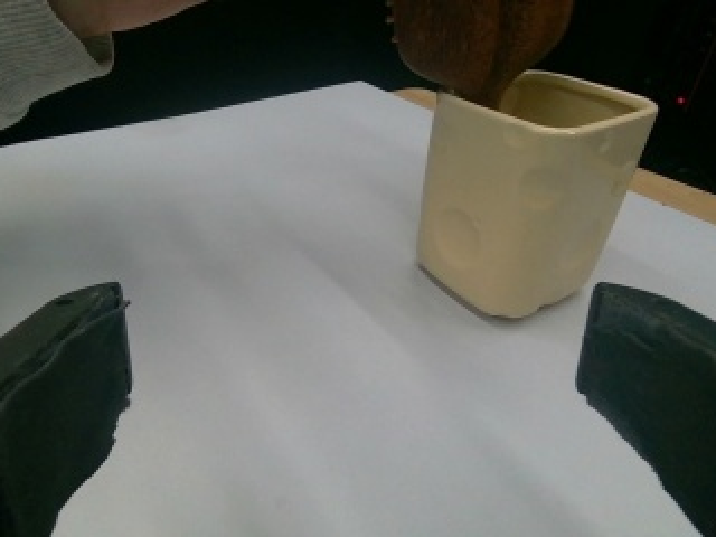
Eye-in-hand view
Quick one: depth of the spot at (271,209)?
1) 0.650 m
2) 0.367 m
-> 2) 0.367 m
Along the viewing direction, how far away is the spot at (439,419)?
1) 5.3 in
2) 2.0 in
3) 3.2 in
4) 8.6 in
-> 4) 8.6 in
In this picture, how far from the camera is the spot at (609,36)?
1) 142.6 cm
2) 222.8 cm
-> 1) 142.6 cm
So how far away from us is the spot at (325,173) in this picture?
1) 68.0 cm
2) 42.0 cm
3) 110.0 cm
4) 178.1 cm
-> 2) 42.0 cm
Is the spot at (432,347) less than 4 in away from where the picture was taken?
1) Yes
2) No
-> 2) No
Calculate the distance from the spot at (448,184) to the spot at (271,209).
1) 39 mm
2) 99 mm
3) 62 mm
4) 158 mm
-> 4) 158 mm
